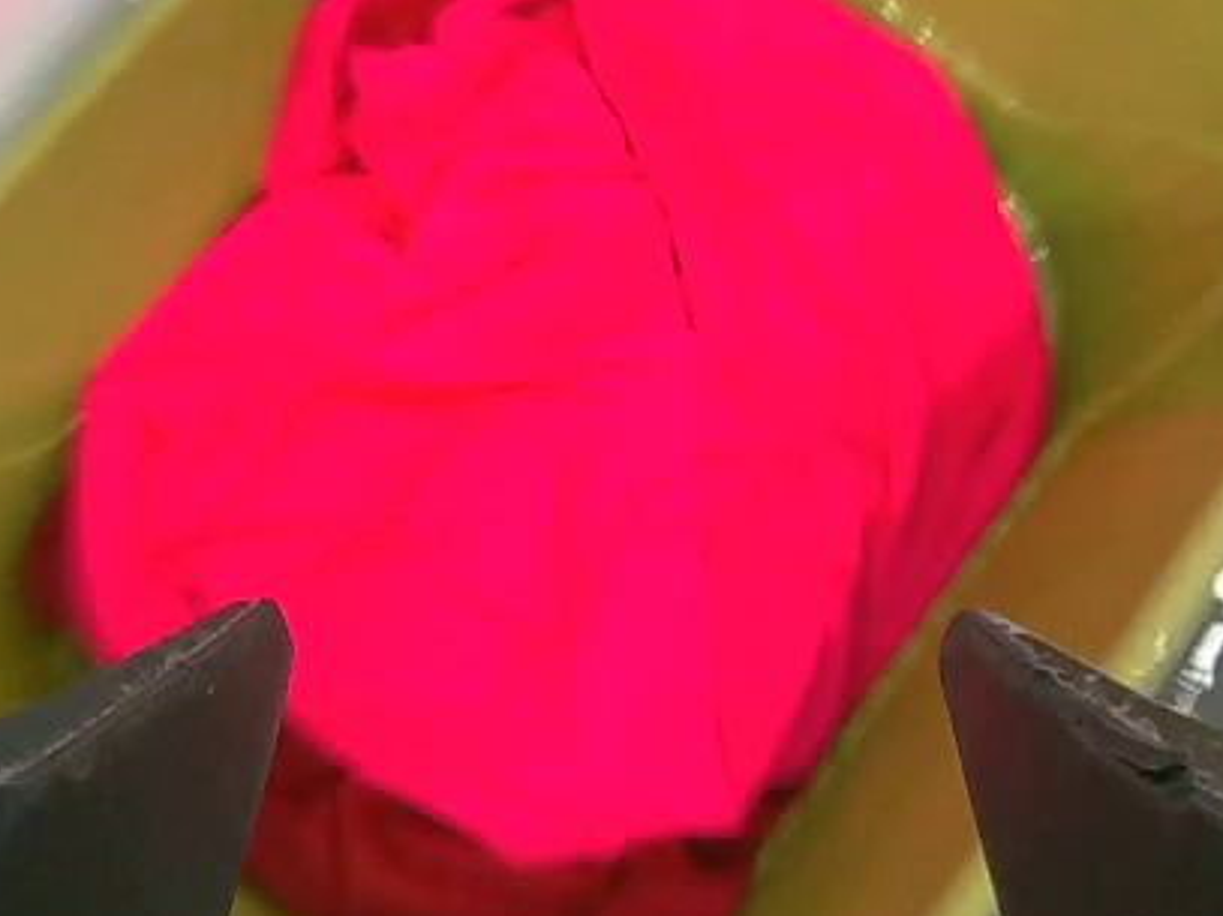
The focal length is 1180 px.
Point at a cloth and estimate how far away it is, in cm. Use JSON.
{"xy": [602, 379], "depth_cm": 35.5}
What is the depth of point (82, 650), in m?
0.35
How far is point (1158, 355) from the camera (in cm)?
35.4
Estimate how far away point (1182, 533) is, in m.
0.28
